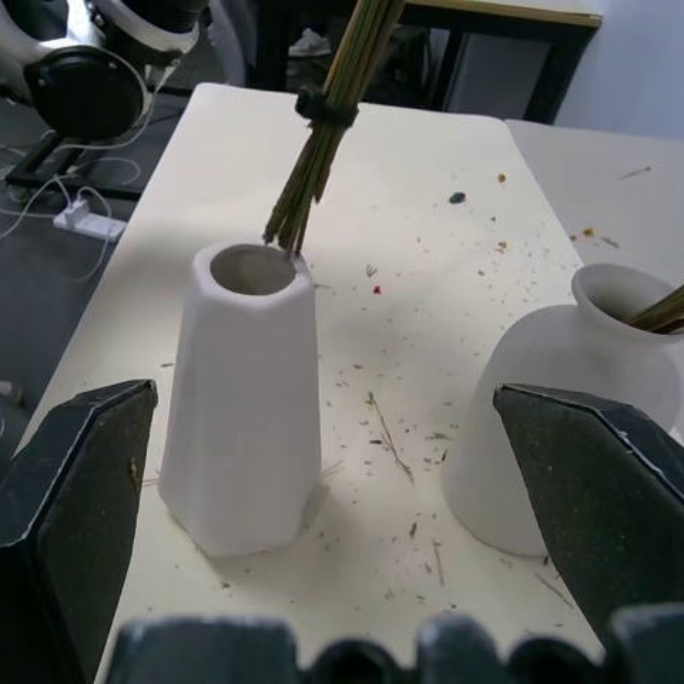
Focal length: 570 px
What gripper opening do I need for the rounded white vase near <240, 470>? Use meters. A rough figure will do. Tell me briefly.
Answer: The true width of the rounded white vase near <240, 470> is 0.06 meters.
